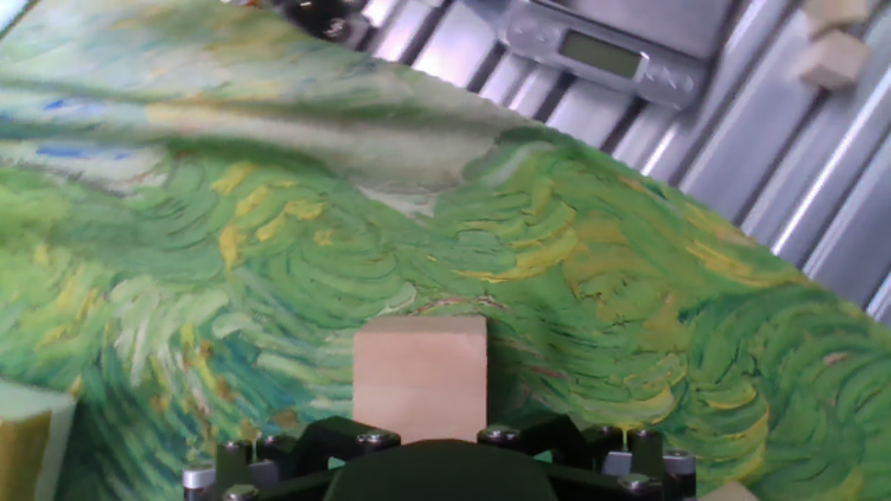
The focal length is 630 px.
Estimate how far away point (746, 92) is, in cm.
33.7
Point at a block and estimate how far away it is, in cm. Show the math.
Location: (419, 354)
Edge pixels: (354, 379), (486, 379)
Size in pixels = 486 - 354 = 132 px
True size ≈ 6.0 cm
Depth = focal length · true size / size in pixels = 630 · 6.0 / 132 = 28.6 cm
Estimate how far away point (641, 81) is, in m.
0.323
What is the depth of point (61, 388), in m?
0.348
